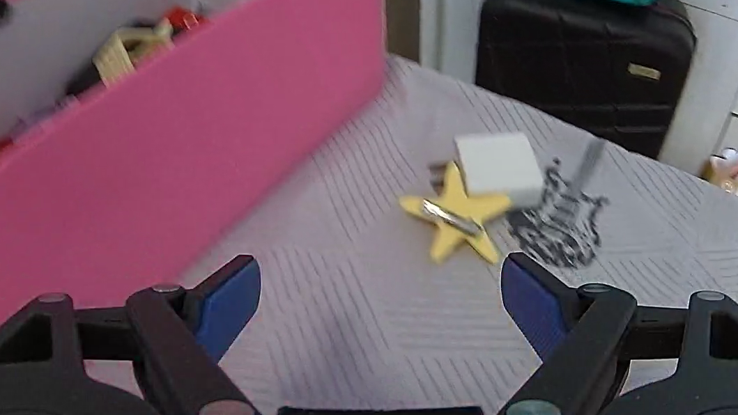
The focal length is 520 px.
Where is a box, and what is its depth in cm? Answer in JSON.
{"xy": [116, 191], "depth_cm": 18.5}
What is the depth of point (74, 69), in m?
0.35
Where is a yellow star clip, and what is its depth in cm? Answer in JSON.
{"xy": [476, 210], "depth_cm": 25.1}
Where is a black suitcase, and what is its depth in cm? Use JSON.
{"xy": [603, 69], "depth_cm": 75.3}
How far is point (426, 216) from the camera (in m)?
0.25
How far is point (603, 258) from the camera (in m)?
0.24
